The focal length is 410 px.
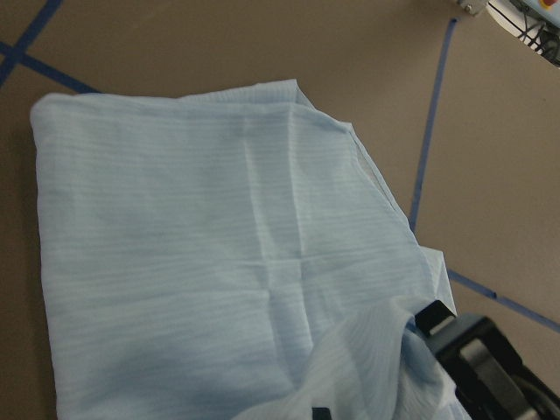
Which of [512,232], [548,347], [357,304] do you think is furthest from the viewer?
[512,232]

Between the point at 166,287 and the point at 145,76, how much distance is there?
0.642ft

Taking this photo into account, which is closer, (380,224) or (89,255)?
(89,255)

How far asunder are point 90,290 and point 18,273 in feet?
0.168

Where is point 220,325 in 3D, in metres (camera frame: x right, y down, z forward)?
(-0.048, 0.090, 0.324)

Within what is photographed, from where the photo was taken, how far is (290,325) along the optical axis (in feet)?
1.127

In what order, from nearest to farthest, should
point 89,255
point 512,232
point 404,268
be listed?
point 89,255, point 404,268, point 512,232

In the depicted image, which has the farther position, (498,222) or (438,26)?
(438,26)

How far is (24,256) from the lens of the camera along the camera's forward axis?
297 millimetres

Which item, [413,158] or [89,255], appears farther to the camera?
[413,158]

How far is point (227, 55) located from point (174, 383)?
1.011 feet

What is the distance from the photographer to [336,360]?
0.662 ft

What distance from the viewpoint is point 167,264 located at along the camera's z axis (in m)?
0.325

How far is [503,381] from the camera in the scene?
192mm

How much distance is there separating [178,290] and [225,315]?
43mm

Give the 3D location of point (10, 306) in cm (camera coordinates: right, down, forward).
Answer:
(-19.0, 6.6, 28.6)

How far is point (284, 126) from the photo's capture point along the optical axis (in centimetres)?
40.6

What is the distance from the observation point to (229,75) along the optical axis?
40.7 centimetres

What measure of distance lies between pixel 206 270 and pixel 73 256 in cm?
9.9

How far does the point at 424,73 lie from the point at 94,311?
0.446 meters

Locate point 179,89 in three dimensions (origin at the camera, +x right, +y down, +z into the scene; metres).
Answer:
(-0.095, -0.116, 0.383)

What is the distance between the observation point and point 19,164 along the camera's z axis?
31.5cm

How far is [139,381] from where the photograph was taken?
294 mm
